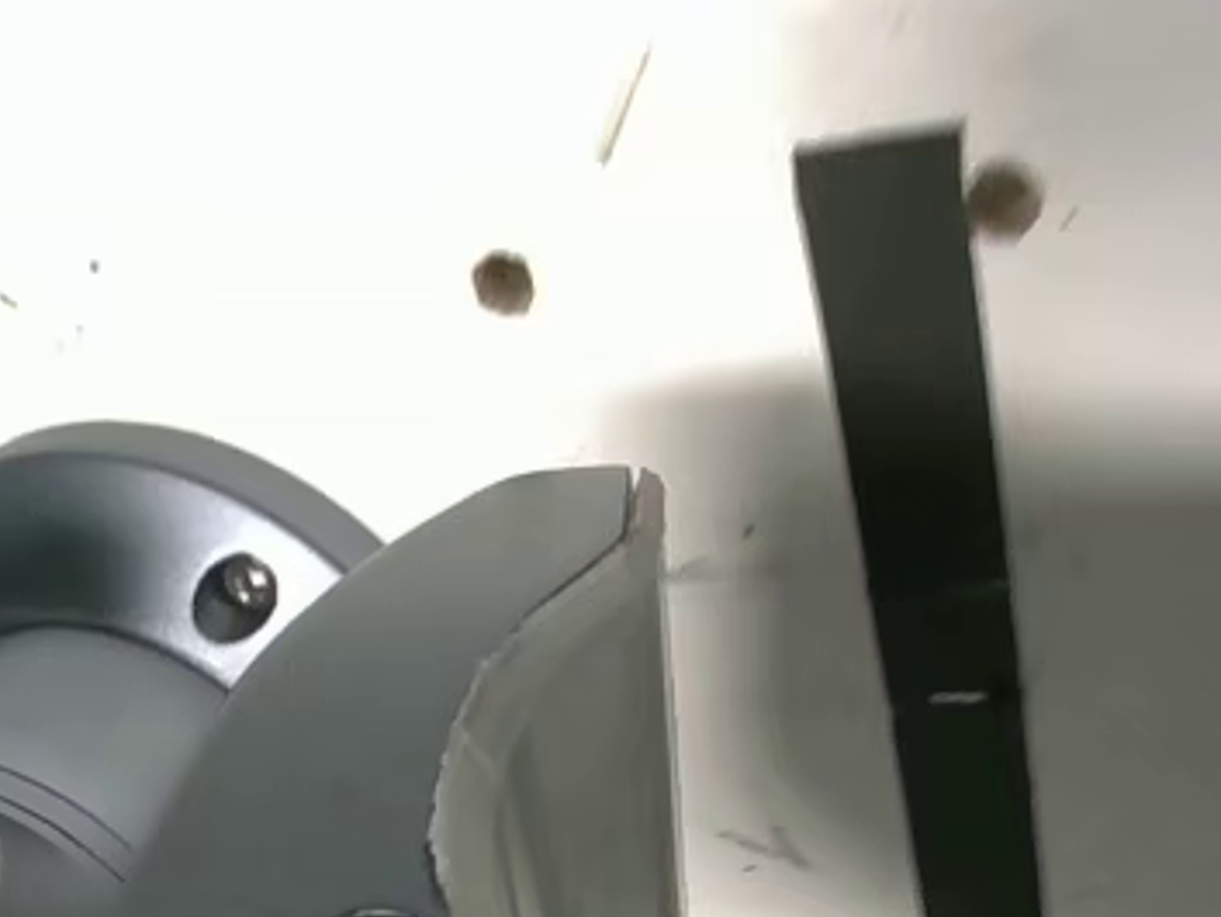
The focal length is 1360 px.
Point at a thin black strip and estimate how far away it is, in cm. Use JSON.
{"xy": [876, 198], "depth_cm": 16.2}
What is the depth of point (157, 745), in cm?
18.5
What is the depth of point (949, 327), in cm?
16.9
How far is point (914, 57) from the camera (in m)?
0.153
